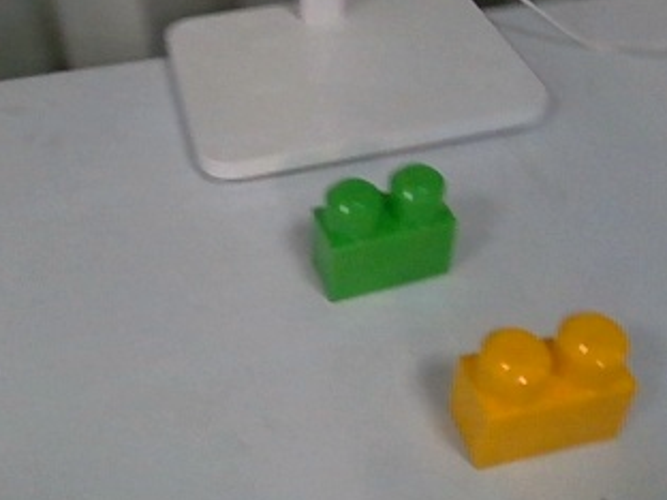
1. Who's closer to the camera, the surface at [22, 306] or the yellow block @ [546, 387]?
The yellow block @ [546, 387] sits closer.
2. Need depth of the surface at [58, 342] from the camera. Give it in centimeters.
41.7 cm or so.
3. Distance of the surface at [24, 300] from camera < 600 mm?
yes
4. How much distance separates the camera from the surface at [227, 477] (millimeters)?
The depth is 366 mm.
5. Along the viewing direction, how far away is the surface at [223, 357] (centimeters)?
Its depth is about 41.1 cm.
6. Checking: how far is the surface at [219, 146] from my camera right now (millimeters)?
Around 502 mm.
